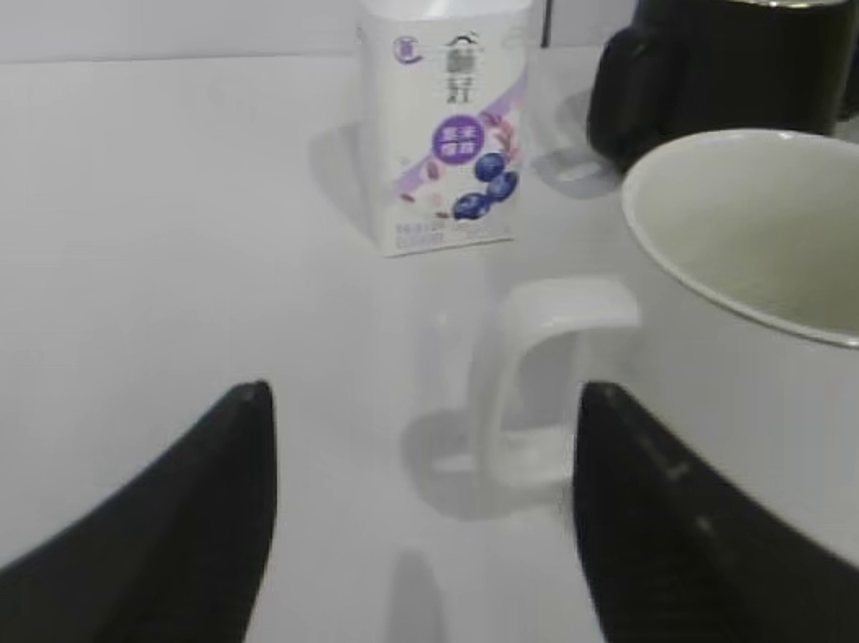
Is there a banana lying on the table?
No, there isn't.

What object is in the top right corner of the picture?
A black mug

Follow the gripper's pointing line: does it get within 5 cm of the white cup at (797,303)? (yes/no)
no

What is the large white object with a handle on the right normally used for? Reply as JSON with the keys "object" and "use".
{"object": "mug", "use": "holding drinks"}

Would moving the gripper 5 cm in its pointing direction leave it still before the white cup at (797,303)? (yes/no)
yes

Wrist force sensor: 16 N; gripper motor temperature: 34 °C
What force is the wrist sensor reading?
The wrist force sensor reads 16 N.

